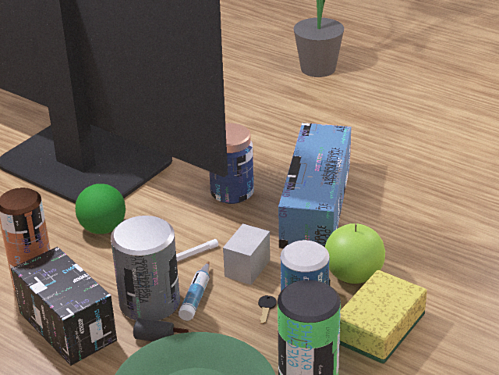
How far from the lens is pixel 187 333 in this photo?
117.8 cm

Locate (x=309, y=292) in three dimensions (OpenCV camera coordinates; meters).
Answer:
(0.063, 0.110, 1.079)

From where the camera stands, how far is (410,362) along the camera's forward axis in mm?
1162

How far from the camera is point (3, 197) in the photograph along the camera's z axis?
121.6 centimetres

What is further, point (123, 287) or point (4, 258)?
point (4, 258)

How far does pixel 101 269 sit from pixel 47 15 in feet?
1.120

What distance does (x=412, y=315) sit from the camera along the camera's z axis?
1.190 meters

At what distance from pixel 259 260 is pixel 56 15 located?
415mm

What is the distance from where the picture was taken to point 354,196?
1.428 metres

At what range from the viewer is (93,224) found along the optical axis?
133.6 centimetres

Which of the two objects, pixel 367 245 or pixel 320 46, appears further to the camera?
pixel 320 46

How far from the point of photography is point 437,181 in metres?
1.453

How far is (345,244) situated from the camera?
123.9 cm

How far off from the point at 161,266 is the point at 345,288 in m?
0.239

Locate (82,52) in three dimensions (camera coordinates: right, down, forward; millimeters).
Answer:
(-226, -182, 1389)

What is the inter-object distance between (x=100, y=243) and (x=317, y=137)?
334 mm

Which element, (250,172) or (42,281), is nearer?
(42,281)

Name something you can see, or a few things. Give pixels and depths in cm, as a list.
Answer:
- can [23, 226]: 120.4 cm
- ball [100, 208]: 133.0 cm
